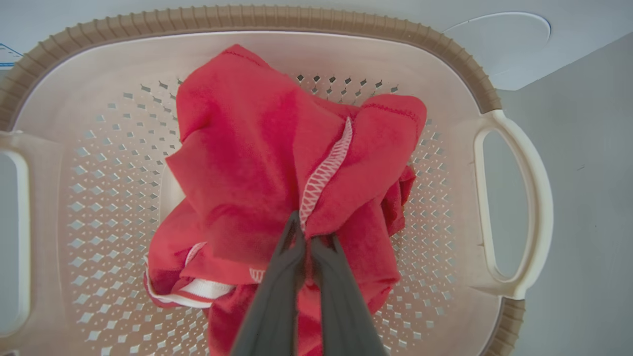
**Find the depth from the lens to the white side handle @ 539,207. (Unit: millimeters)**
115 millimeters

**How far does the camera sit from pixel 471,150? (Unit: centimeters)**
15.5 centimeters

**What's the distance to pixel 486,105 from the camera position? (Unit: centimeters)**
14.0 centimeters

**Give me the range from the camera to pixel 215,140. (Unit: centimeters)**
12.0 centimeters

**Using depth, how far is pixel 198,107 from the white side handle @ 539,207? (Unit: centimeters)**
17.7 centimeters

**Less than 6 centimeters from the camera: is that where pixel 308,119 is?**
Nope

